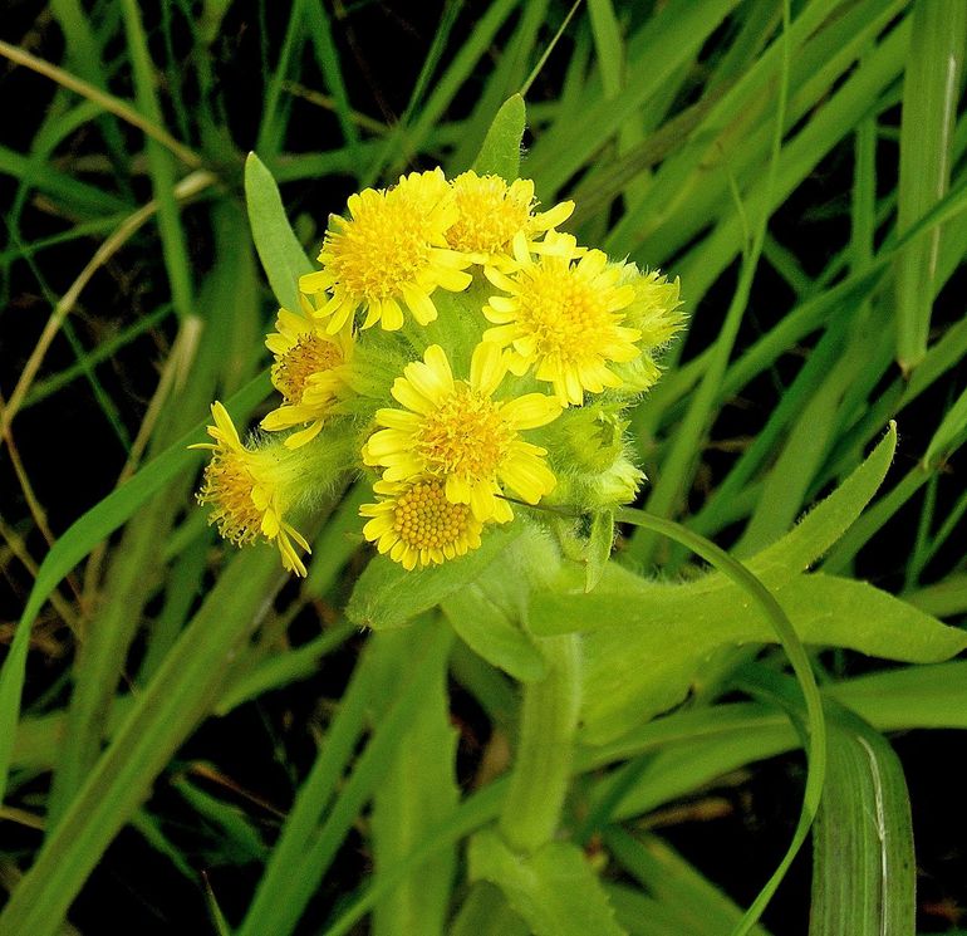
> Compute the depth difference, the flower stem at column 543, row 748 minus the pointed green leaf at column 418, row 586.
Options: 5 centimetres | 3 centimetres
3 centimetres
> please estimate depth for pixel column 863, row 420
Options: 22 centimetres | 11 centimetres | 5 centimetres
22 centimetres
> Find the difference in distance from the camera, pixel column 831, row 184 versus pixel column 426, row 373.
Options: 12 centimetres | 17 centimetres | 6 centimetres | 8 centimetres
8 centimetres
